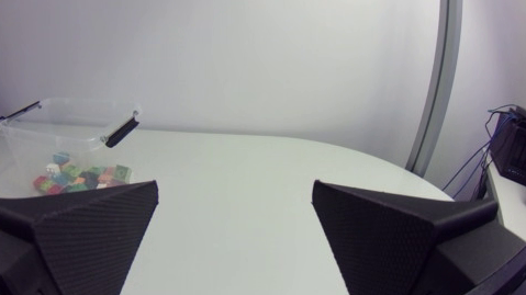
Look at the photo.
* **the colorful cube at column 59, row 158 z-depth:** 33.3 centimetres.
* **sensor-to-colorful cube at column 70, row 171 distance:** 34.4 centimetres.
